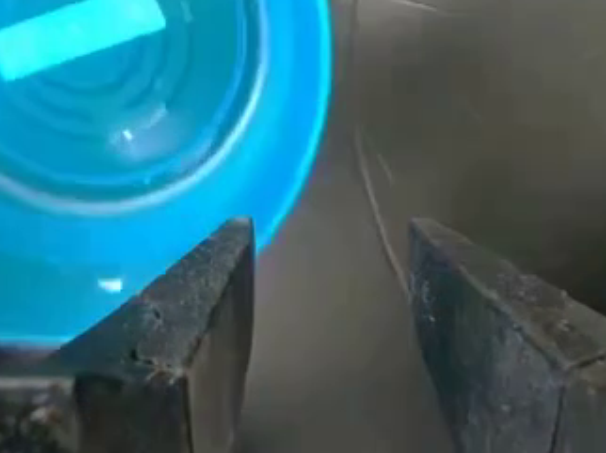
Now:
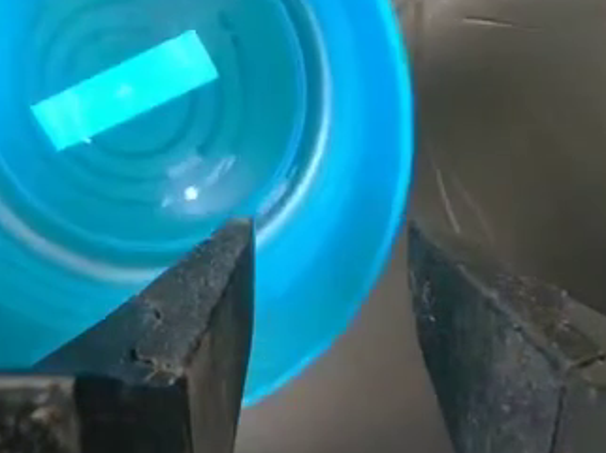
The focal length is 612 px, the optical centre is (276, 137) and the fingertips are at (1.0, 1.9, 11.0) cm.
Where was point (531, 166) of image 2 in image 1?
[444, 144]
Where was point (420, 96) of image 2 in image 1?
[343, 66]
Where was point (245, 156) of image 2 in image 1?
[184, 104]
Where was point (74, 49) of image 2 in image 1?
out of view
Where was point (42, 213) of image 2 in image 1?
out of view
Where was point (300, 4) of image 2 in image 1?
out of view
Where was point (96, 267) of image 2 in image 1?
[39, 198]
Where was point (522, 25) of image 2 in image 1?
[448, 10]
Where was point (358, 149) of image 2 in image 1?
[283, 108]
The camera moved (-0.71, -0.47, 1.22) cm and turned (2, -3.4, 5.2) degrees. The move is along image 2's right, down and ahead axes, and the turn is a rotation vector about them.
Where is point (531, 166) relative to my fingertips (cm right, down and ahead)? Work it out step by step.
Match in image 1: (444, 144)
Lens distortion: small
Corrected for the turn = (444, 144) rotated by (-2, 3.4, -5.2) degrees = (485, 148)
Disparity in x = 485 − 531 = -46 px
Pixels from centre = 485 − 276 = 209 px
Depth = (focal length × move right − pixels from centre × move ahead) ÷ disparity = (612 × (-0.71) − 209 × 1.22) ÷ (-46) = (-434.52 − 254.98) ÷ (-46) = -689.5 ÷ (-46) = 15.0 cm
Right of the camera = (x − centre x) × depth ÷ focal length = (531 − 276) × 15.0 ÷ 612 = 6.2 cm
Down from the camera = (y − centre y) × depth ÷ focal length = (166 − 137) × 15.0 ÷ 612 = 0.7 cm
Offset = (right, down, depth) − fingertips = (6.2, 0.7, 15.0) − (1.0, 1.9, 11.0) = (5.2, -1.2, 4.0) cm
Between the fingers? no
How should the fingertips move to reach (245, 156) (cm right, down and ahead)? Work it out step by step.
Match in image 1: (184, 104)
Lens distortion: small
Corrected for the turn = (184, 104) rotated by (-2, 3.4, -5.2) degrees = (219, 132)
Disparity in x = 219 − 245 = -26 px
Pixels from centre = 219 − 276 = -57 px
Depth = (focal length × move right − pixels from centre × move ahead) ÷ disparity = (612 × (-0.71) − (-57) × 1.22) ÷ (-26) = (-434.52 − (-69.54)) ÷ (-26) = -364.98 ÷ (-26) = 14.0 cm
Right of the camera = (x − centre x) × depth ÷ focal length = (245 − 276) × 14.0 ÷ 612 = -0.7 cm
Down from the camera = (y − centre y) × depth ÷ focal length = (156 − 137) × 14.0 ÷ 612 = 0.4 cm
Offset = (right, down, depth) − fingertips = (-0.7, 0.4, 14.0) − (1.0, 1.9, 11.0) = (-1.7, -1.5, 3.0) cm
Between the fingers? no
